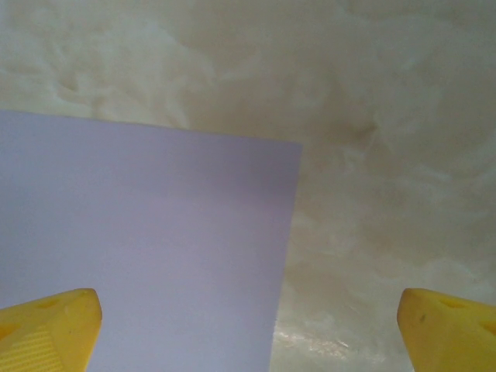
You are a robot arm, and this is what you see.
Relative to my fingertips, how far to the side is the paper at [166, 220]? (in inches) 1.7 left
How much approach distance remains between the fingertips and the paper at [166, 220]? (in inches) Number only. 2.6
